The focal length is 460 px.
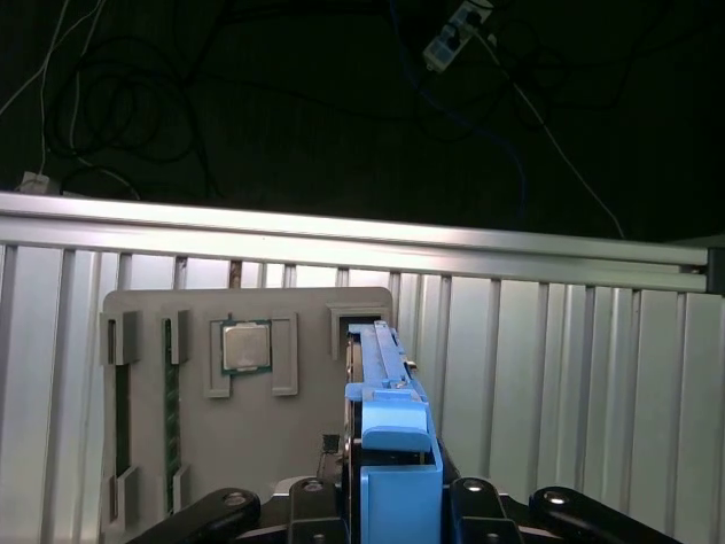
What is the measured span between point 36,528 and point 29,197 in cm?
23.7

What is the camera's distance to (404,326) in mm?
349

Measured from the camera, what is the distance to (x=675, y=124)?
130.6 cm

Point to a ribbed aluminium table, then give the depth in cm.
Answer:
(569, 378), 36.1 cm

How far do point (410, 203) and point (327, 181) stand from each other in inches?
8.97

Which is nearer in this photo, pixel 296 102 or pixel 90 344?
pixel 90 344

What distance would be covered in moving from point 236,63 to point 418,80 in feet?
1.58

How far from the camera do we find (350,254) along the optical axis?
0.35m

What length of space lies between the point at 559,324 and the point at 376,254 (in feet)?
0.52

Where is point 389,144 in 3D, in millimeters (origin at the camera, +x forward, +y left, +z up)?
(1223, -72, 343)

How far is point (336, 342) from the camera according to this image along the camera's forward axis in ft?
1.07

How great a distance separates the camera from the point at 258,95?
3.899 ft

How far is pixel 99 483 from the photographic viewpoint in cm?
32.4

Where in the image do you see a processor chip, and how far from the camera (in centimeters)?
(246, 348), 32.0 centimeters

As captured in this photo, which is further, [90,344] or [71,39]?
[71,39]

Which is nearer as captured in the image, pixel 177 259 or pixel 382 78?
pixel 177 259

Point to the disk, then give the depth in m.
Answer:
[374,370], 0.162 m

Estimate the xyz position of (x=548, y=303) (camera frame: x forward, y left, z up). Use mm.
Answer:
(361, -149, -25)

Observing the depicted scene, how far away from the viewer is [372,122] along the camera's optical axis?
1.22 m

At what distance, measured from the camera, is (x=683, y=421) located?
14.47 inches

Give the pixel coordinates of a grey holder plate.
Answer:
(146,325)
